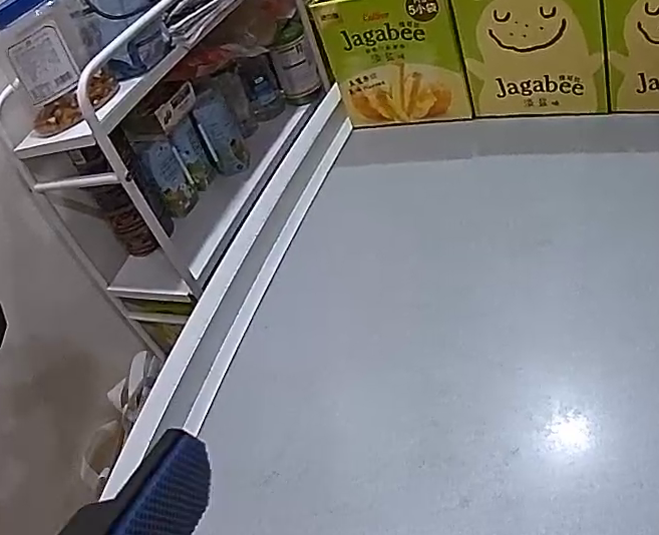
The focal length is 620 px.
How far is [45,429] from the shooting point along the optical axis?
2.515 ft

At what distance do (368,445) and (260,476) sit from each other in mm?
58

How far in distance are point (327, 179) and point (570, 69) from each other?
19.4 centimetres

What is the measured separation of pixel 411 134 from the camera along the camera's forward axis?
0.47 m

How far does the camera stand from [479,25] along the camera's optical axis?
39.3 cm

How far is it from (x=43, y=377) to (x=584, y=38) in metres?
0.75

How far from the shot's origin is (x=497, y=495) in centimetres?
24.6

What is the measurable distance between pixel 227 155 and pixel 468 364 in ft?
2.33

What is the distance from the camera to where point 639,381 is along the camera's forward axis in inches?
10.09

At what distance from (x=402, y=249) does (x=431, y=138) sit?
0.390 feet

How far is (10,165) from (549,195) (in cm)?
66.0

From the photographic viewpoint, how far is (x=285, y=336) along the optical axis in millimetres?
360

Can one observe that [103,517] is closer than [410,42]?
Yes

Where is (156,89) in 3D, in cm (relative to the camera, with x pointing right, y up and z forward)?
(-25.0, 24.4, 82.1)

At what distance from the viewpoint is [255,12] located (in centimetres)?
92.0

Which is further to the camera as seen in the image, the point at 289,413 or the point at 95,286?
the point at 95,286

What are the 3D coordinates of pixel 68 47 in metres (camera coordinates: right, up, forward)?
(-0.302, 0.239, 0.619)

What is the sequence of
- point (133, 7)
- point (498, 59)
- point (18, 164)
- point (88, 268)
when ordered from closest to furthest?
point (498, 59), point (133, 7), point (18, 164), point (88, 268)

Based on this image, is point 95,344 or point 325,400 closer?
point 325,400

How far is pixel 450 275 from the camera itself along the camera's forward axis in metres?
0.35

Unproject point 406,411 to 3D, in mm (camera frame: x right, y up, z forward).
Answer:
(36, -70, 295)

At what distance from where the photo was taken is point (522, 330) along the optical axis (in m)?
0.30

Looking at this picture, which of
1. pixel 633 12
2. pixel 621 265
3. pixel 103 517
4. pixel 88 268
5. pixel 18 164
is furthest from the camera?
pixel 88 268
